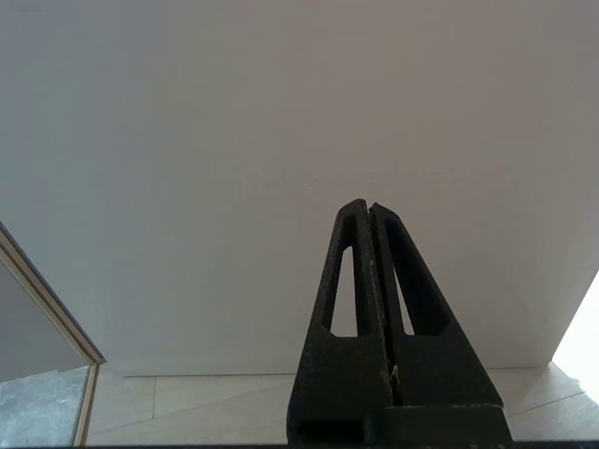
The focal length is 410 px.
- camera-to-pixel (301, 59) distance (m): 0.45
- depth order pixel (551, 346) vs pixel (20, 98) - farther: pixel (551, 346)
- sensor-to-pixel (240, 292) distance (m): 0.71
